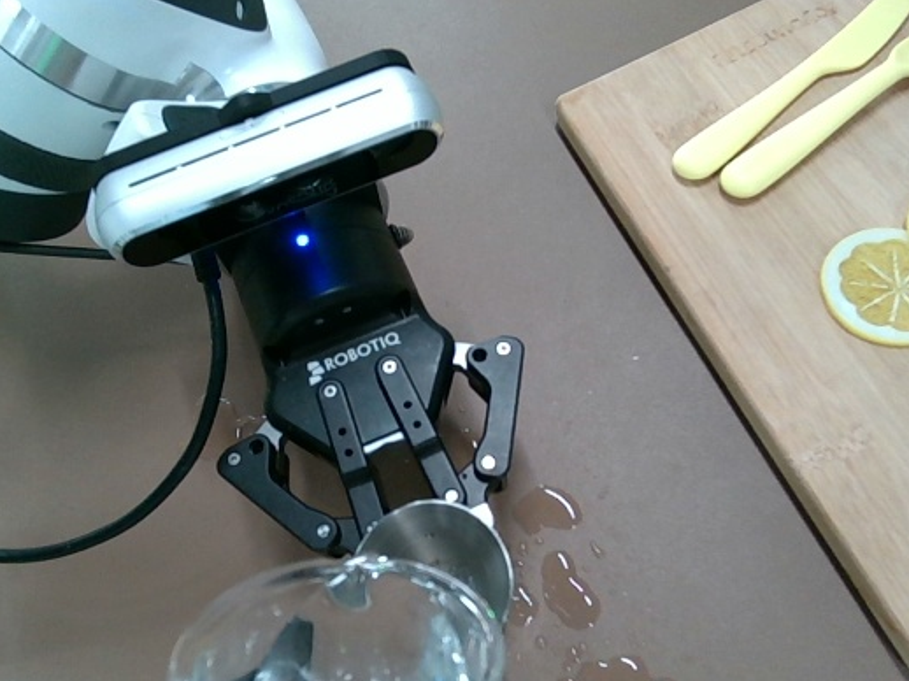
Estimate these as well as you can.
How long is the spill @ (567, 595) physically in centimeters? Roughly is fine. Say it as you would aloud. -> three centimetres
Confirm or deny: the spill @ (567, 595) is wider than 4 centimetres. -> no
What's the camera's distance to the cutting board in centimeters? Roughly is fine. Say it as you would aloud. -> twenty-nine centimetres
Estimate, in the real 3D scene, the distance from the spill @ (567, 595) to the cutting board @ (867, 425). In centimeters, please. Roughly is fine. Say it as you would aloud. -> fifteen centimetres
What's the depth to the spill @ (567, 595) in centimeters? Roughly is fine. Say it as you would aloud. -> thirty-one centimetres
